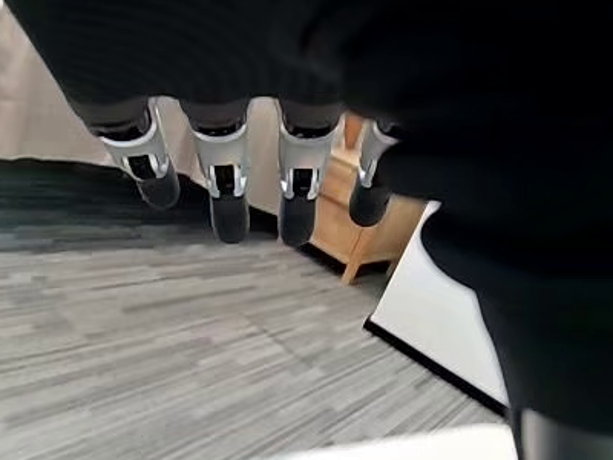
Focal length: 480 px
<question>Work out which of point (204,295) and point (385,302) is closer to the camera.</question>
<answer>Closer: point (204,295)</answer>
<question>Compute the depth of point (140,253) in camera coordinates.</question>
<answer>About 1.159 meters from the camera.</answer>
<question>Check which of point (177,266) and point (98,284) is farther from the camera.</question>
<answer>Point (177,266) is the farther one.</answer>
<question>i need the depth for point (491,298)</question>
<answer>That's 0.065 meters.</answer>
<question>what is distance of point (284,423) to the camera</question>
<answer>Its depth is about 0.841 meters.</answer>
